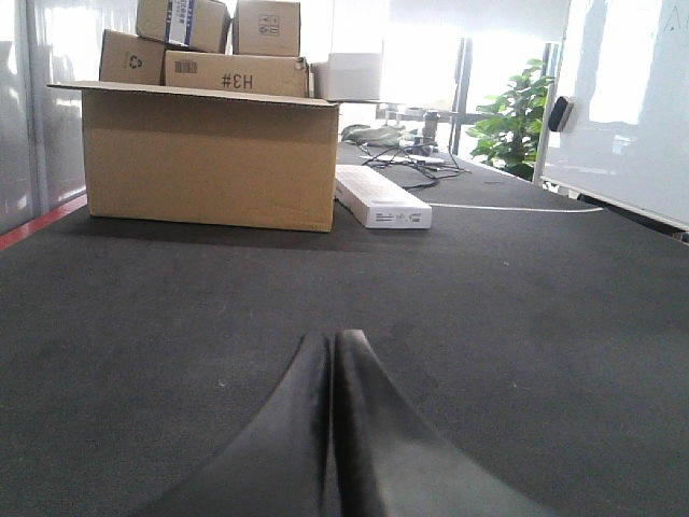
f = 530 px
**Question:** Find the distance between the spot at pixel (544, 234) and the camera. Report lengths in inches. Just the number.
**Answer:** 44.2

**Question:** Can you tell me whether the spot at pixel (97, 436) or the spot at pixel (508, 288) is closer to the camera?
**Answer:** spot at pixel (97, 436)

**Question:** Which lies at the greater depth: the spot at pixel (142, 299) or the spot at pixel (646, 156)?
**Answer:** spot at pixel (646, 156)

